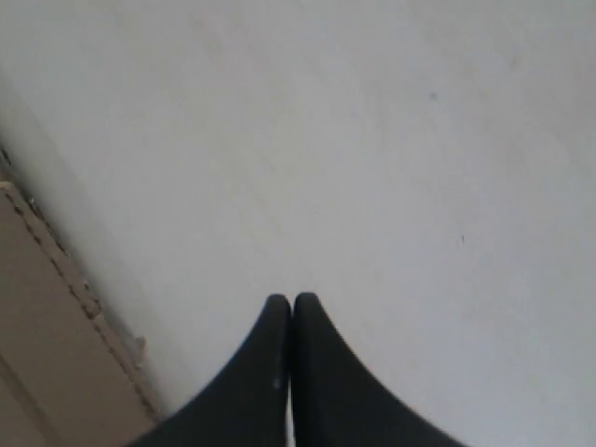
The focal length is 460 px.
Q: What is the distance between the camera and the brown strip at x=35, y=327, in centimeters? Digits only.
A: 23.9
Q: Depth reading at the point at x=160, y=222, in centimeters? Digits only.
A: 27.1
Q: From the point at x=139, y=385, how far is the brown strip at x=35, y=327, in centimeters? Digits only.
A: 7.5
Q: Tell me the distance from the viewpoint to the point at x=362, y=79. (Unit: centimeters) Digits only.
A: 26.7
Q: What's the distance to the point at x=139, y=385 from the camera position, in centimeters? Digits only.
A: 28.6
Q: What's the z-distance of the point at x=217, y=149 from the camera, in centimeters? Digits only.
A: 26.6
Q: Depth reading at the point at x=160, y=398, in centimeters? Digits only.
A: 29.5
